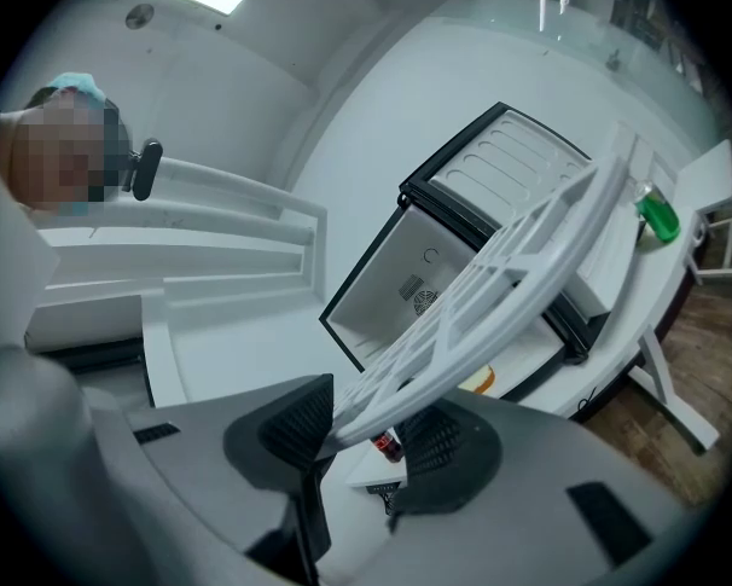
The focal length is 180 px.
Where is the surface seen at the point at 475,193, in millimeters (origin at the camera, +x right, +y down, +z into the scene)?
(198, -178, 275)

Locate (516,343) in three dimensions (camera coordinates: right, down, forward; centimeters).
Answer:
(38.7, 13.2, 38.4)

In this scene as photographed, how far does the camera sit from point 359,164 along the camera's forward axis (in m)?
1.01

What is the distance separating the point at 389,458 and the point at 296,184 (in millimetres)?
1846

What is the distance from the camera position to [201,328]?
0.64 metres

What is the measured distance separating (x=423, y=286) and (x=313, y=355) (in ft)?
2.24

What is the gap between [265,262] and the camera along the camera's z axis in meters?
1.14

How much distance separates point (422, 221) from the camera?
0.39m

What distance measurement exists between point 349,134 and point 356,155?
0.736ft

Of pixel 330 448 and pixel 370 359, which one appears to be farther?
pixel 370 359

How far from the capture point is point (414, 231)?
450 mm

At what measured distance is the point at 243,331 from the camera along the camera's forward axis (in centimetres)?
77.3

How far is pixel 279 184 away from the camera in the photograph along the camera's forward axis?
4.963 ft

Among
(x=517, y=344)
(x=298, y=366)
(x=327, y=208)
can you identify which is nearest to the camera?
(x=517, y=344)

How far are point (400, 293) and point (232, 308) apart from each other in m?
0.84

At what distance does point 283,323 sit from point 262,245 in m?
0.58

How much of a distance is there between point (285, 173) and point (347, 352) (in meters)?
1.78

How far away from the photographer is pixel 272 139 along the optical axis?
1.31 m

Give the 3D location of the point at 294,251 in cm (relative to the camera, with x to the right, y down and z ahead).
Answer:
(-54.9, -31.4, 131.4)

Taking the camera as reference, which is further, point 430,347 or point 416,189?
point 416,189

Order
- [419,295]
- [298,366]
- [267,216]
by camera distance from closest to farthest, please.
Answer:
[419,295] < [298,366] < [267,216]

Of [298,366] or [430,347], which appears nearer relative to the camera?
[430,347]

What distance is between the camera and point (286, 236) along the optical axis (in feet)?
3.70
